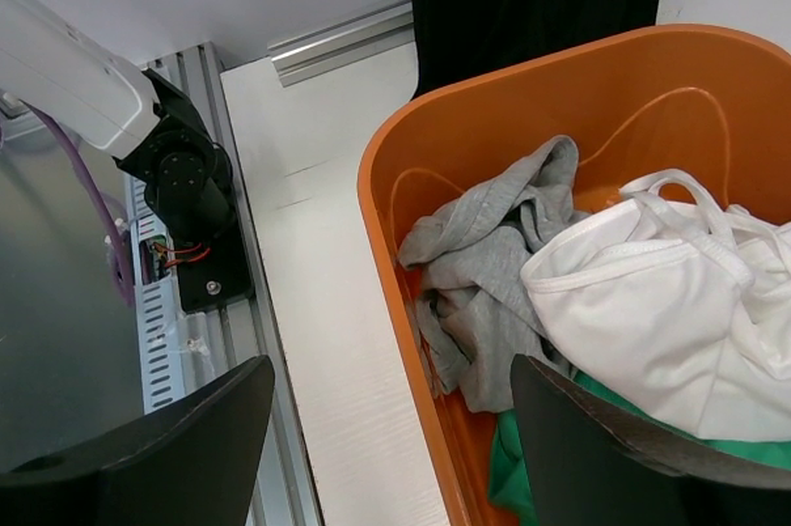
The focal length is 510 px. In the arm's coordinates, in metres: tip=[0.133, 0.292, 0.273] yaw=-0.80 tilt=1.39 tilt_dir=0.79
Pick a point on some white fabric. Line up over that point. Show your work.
White fabric: at (679, 302)
Spot straight below the gripper: (441, 504)
Offset right in the image ≈ 0.128 m
Offset up in the image ≈ 0.065 m
Image right, in the arm's axes = (cos(yaw), sin(yaw)) = (cos(-0.80), sin(-0.80)) = (0.697, -0.717)
Image up, in the arm's axes = (-sin(yaw), cos(yaw)) = (0.717, 0.697)
Move = offset right × image right + offset up × image up = 0.128 × (0.697, -0.717) + 0.065 × (0.717, 0.697) = (0.136, -0.046) m
New position = tip + move = (0.133, 0.292) + (0.136, -0.046) = (0.269, 0.246) m
Length of the move = √(0.136² + (-0.046)²) = 0.144 m
Lined up already (within 0.02 m)? 0.144 ≥ 0.02, so no
